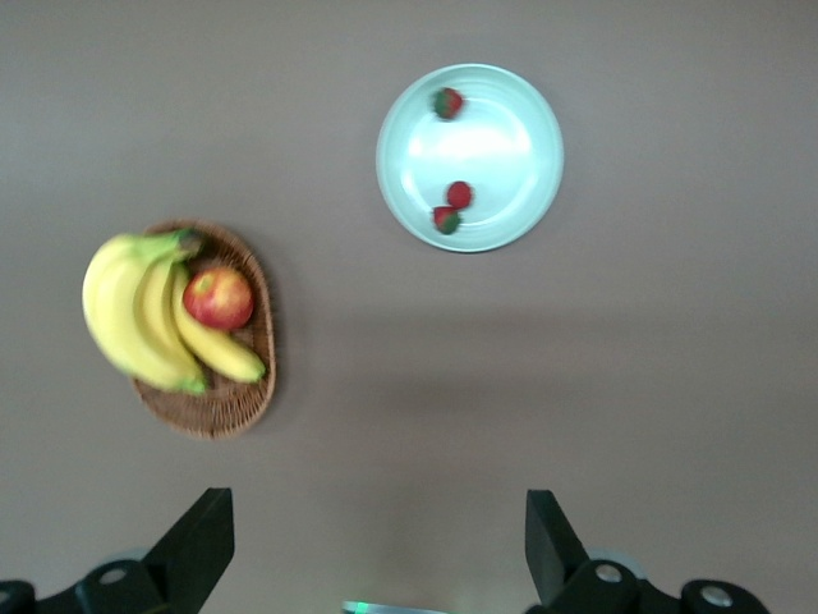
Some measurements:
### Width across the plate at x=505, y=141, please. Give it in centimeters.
Maybe 20.3 cm.

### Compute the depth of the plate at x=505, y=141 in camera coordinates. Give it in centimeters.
Estimated at 54.4 cm.

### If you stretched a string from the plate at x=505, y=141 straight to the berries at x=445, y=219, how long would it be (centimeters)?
They're about 10.7 cm apart.

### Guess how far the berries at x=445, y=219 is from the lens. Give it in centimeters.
The camera is 55.2 cm from the berries at x=445, y=219.

